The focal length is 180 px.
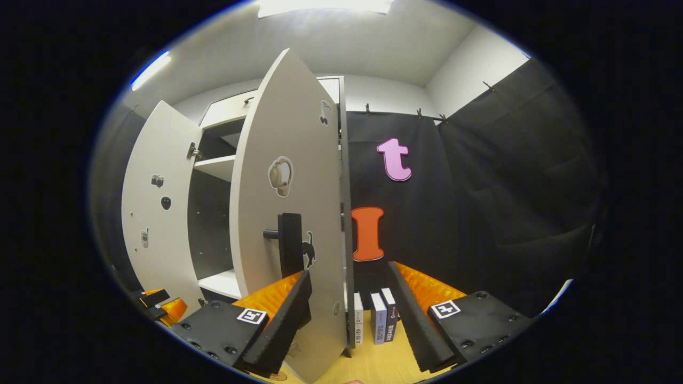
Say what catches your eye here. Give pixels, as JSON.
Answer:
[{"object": "black handle", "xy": [287, 243]}]

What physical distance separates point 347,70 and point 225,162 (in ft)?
6.802

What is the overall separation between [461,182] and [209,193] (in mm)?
1236

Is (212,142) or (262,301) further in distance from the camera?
(212,142)

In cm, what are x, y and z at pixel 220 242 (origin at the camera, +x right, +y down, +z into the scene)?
(-50.8, 22.1, 55.5)

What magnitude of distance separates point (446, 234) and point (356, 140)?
771mm

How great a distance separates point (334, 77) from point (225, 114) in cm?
39.4

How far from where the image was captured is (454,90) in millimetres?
1169

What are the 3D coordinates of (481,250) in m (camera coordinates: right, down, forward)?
(0.739, 0.330, 0.640)

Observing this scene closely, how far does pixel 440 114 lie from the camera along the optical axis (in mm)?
965

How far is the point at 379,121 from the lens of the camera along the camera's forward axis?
0.939 m

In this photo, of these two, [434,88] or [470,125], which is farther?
[434,88]

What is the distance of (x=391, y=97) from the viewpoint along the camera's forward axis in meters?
1.492

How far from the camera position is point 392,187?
0.828 metres

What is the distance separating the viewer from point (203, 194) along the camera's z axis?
0.467 m

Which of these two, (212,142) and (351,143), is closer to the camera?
(212,142)

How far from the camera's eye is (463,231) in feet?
2.517

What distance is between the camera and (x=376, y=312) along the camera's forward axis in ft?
1.273
